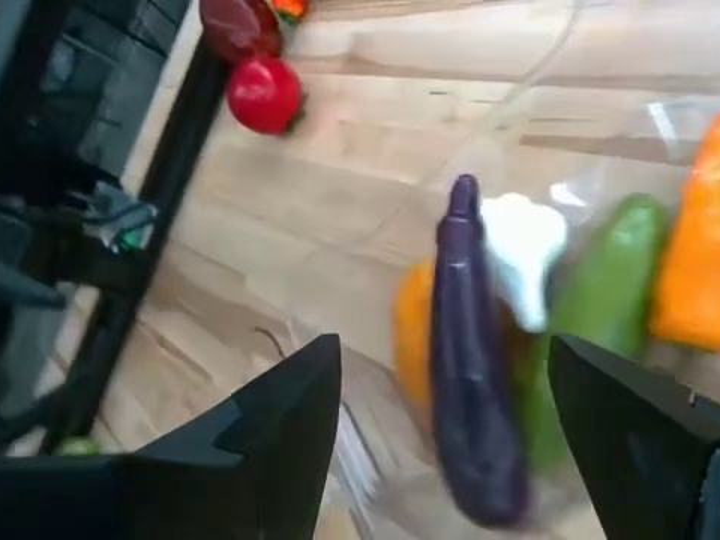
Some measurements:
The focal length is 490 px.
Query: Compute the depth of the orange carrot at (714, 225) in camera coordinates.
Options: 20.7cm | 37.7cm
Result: 20.7cm
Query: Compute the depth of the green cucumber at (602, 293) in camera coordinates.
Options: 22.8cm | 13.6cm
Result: 22.8cm
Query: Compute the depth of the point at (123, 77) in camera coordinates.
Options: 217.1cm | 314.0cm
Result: 314.0cm
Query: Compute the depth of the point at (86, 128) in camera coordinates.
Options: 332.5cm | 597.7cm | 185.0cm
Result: 332.5cm
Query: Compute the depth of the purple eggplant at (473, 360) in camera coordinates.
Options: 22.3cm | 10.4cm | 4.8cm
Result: 22.3cm
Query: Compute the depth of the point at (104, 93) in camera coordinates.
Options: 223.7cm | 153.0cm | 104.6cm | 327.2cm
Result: 327.2cm
